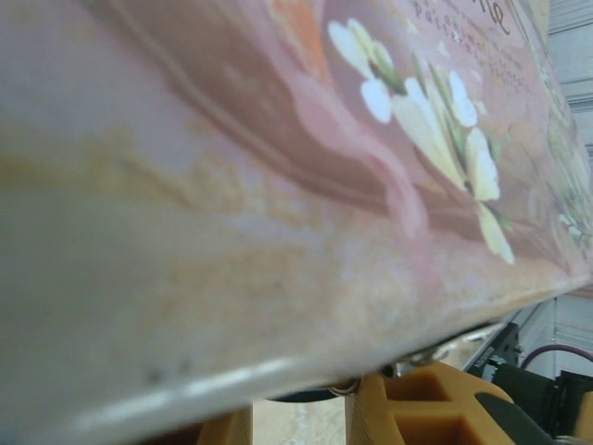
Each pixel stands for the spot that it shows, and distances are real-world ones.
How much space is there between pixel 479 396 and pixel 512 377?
16.07 inches

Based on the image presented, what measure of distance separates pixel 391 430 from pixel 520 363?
579mm

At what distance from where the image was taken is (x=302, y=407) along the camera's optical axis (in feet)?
0.749

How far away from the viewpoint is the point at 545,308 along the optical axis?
0.579 metres

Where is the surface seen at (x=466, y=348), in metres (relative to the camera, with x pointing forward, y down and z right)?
(0.388, 0.139, 0.188)

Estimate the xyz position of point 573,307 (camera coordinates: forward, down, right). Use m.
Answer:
(0.609, 0.148, 0.478)

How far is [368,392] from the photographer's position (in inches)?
2.53

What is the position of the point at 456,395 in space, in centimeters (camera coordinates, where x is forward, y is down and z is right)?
(6.2, 3.0, 2.8)

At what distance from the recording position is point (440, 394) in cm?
6.3

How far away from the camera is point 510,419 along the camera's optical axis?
0.183ft

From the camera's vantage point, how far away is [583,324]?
60.5 cm

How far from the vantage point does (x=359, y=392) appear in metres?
0.065

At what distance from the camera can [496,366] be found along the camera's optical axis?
0.407m

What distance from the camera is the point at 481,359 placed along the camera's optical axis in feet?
1.343
